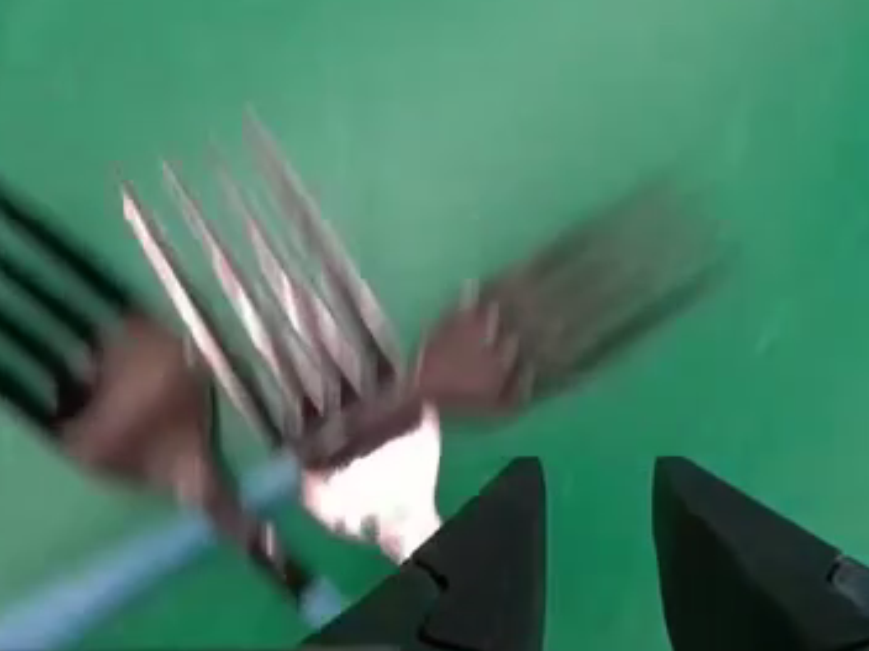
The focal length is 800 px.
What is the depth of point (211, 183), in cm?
14.0
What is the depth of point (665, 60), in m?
0.16
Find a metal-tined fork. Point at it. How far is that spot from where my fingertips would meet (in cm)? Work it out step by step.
Where the fingertips would meet: pixel (600, 495), depth ≈ 11.0 cm
Metal-tined fork: pixel (82, 363), depth ≈ 13.3 cm
Ahead = object depth − fingertip depth = 13.3 − 11.0 = 2.3 cm
Right of the fingertips ≈ -8.4 cm
Down from the fingertips ≈ -1.8 cm
Straight-line distance = √(ahead² + right² + down²) = √(2.3² + (-8.4)² + (-1.8)²) = 8.9 cm
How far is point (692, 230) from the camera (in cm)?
15.5
